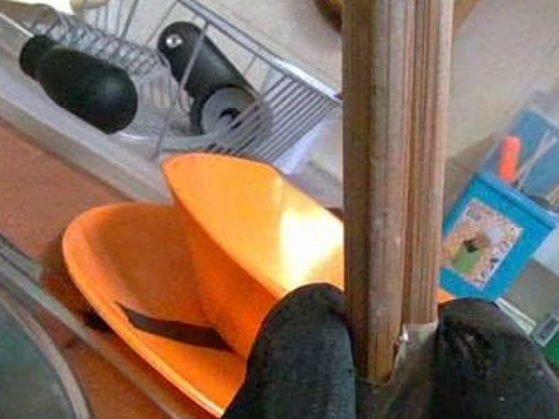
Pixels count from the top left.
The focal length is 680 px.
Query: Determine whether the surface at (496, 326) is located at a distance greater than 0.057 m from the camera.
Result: yes
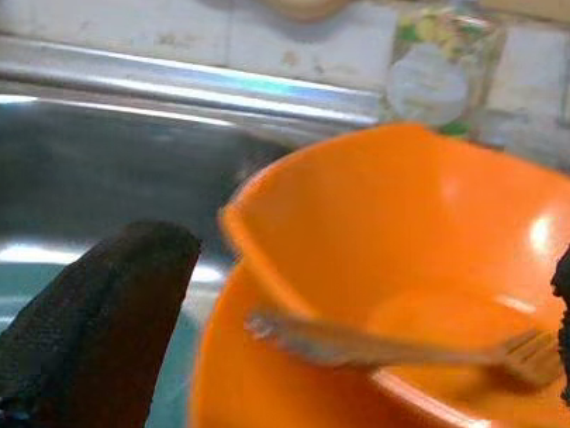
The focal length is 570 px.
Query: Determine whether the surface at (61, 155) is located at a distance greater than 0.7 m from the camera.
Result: no
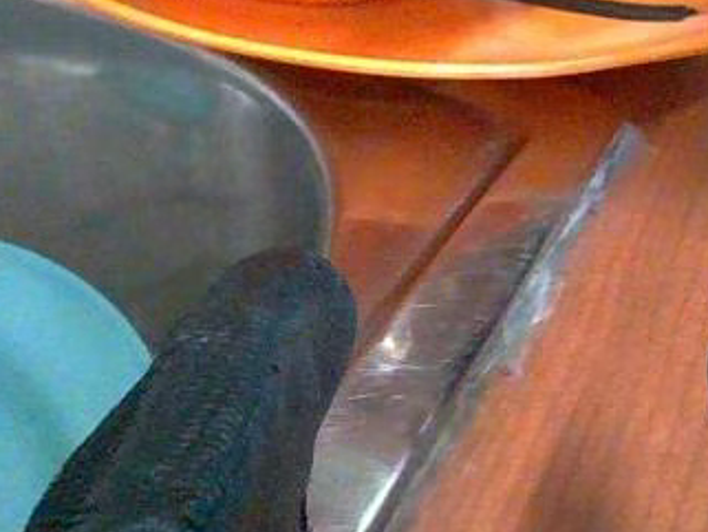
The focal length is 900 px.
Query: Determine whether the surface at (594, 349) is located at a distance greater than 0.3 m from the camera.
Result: no
